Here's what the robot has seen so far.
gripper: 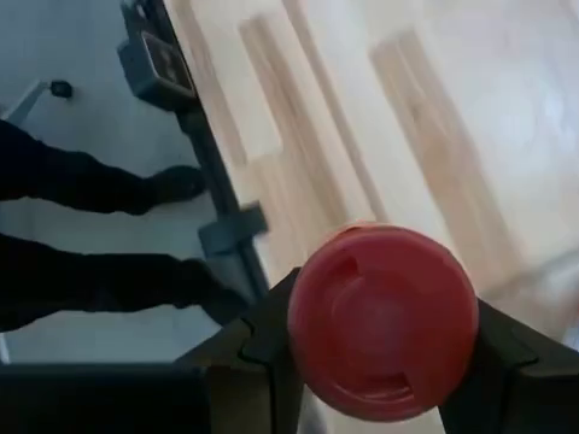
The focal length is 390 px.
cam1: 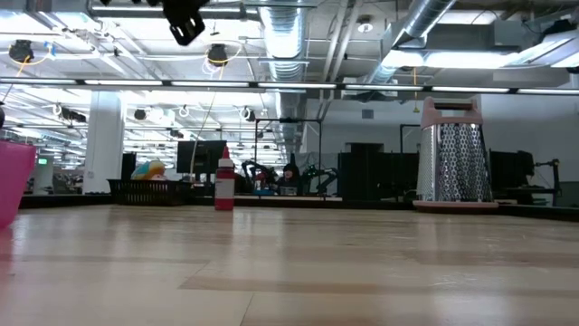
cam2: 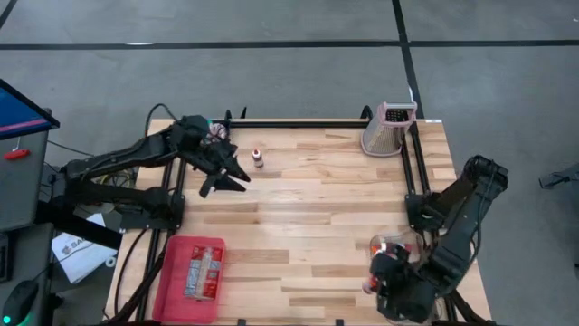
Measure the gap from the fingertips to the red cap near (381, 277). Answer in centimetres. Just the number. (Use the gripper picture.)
3.8
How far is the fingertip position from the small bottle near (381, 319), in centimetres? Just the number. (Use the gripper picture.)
3.7
